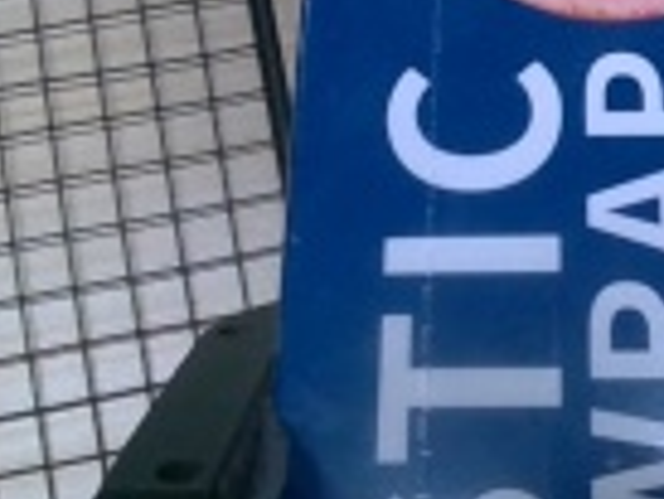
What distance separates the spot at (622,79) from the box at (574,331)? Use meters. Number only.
0.023
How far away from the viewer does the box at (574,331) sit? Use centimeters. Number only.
8.2
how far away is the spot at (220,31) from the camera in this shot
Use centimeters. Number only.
26.5
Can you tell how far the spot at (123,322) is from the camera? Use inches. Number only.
9.8
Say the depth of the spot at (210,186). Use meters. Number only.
0.256
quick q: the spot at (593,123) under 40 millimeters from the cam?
no
